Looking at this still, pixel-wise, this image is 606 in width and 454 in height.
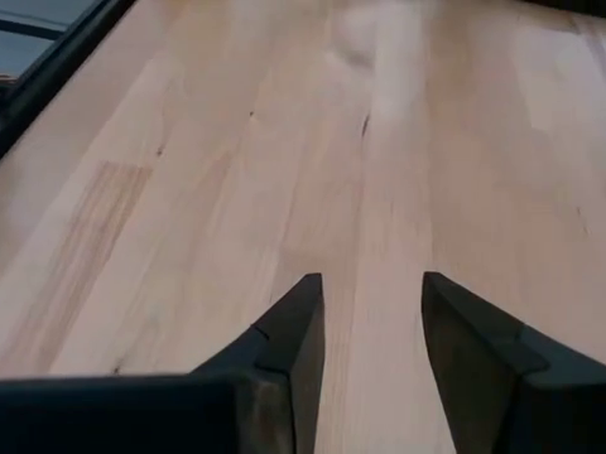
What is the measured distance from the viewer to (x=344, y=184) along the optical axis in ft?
0.93

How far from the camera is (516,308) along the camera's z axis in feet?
0.78

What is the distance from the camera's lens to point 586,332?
231 mm

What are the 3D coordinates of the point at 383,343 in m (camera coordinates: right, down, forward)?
(0.043, 0.063, 0.218)

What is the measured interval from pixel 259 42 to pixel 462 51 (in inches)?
7.98

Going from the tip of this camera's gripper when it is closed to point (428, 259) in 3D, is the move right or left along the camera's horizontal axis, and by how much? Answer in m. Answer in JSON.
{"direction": "right", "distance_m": 0.061}

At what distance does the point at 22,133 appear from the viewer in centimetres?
29.4

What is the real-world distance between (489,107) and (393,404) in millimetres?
274

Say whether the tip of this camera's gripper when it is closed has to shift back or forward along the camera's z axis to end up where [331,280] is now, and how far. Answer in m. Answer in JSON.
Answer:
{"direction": "forward", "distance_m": 0.130}

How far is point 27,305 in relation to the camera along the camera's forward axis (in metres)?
0.22

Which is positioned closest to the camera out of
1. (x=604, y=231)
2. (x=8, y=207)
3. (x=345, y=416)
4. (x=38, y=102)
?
(x=345, y=416)

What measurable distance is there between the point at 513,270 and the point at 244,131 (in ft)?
0.69

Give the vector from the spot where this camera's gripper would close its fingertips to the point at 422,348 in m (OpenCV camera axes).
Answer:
(0.047, 0.047, 0.110)

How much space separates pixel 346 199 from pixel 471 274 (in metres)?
0.09

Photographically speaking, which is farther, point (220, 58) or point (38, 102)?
point (220, 58)

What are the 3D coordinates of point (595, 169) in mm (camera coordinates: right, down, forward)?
(237, -47, 317)

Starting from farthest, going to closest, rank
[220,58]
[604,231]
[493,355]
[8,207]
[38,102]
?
1. [220,58]
2. [38,102]
3. [604,231]
4. [8,207]
5. [493,355]

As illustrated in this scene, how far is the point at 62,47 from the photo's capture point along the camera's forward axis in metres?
0.34

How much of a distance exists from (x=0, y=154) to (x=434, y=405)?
0.30 meters

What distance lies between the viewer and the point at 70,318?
21.4cm

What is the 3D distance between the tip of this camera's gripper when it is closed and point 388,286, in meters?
0.14

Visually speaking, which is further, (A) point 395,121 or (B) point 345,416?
(A) point 395,121

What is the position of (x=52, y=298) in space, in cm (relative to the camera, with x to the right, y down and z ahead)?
(-12.9, 3.7, 22.0)

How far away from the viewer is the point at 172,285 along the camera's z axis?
229mm

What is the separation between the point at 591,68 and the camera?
410mm

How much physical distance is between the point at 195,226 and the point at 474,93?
27.3 cm

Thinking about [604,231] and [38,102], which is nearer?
[604,231]
